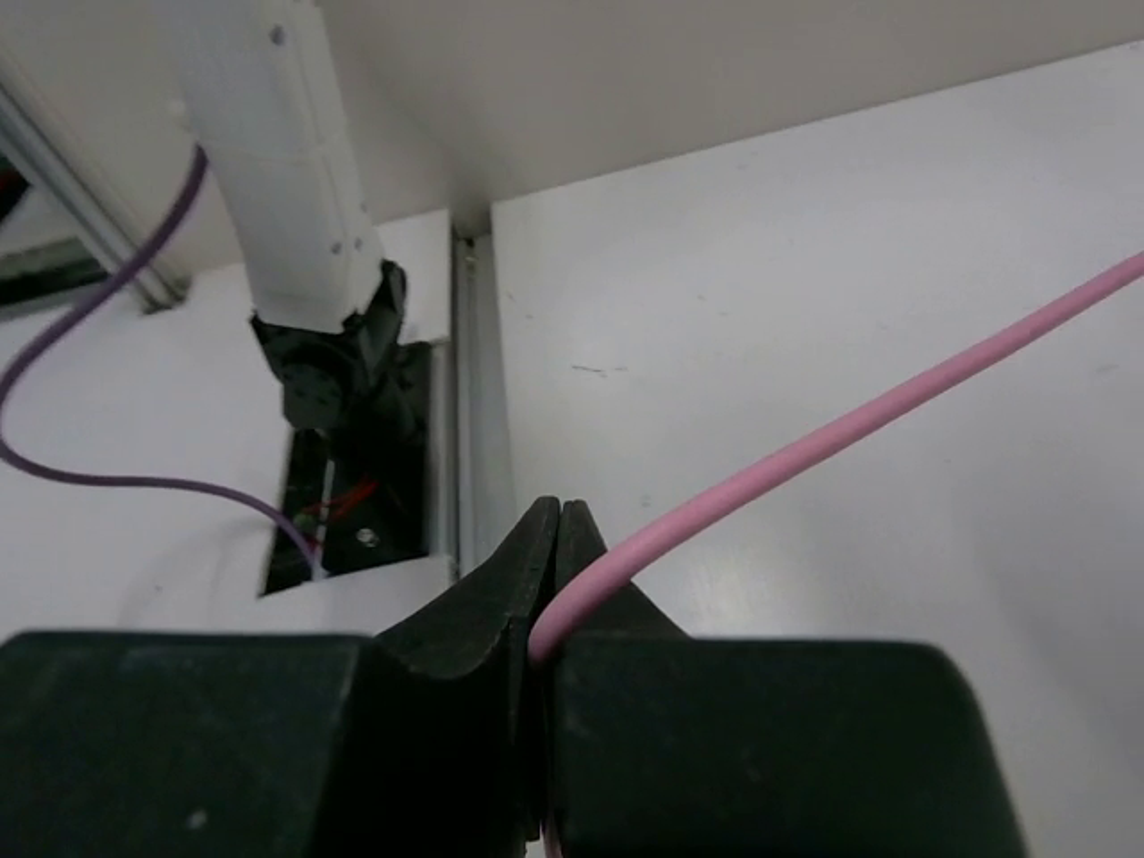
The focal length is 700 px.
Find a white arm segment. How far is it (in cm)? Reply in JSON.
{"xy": [252, 58], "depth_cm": 26.7}
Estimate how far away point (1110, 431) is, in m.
0.41
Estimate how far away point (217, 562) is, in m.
0.47
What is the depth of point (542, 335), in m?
0.56
